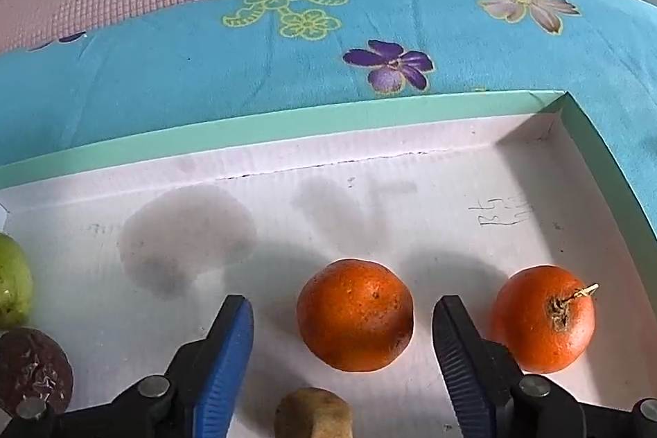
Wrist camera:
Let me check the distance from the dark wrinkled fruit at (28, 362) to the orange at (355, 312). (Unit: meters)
0.111 meters.
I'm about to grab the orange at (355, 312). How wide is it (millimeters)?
35 millimeters.
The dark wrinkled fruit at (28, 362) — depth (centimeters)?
10.5 centimeters.
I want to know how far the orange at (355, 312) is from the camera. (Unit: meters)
0.116 meters.
